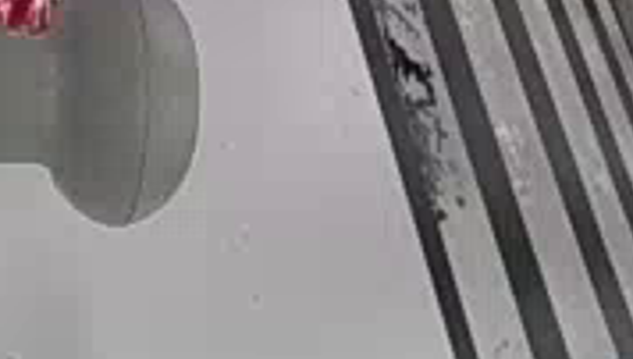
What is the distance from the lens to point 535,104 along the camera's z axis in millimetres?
3727

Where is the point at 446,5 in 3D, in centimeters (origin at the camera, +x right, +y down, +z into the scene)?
(50.7, -70.8, 318.8)

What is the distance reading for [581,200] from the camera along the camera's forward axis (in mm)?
3806

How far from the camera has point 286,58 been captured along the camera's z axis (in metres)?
0.54

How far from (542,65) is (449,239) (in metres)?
1.81

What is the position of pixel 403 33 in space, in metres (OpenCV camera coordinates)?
(0.291, -0.511, 2.738)

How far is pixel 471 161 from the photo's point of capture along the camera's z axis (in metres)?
2.87

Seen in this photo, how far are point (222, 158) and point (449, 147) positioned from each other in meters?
2.35

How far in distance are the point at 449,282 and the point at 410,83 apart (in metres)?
0.67

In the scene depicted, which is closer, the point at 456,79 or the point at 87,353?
the point at 87,353

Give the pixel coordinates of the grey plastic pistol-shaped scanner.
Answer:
[126,97]

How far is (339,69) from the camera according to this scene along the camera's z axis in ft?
1.96

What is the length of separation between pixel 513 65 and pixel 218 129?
3.37 m

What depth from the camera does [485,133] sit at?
10.086ft

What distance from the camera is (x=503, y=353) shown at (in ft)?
8.47

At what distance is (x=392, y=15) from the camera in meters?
2.72

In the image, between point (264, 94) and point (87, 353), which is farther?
point (264, 94)
